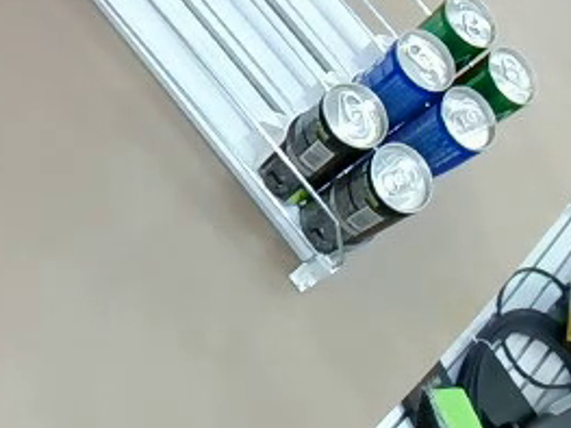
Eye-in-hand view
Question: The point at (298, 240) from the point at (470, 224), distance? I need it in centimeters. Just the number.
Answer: 19.2

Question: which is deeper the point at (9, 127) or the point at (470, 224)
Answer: point at (470, 224)

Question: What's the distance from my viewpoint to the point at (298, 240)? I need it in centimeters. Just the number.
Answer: 64.3

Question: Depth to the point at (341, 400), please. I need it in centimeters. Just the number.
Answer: 62.4

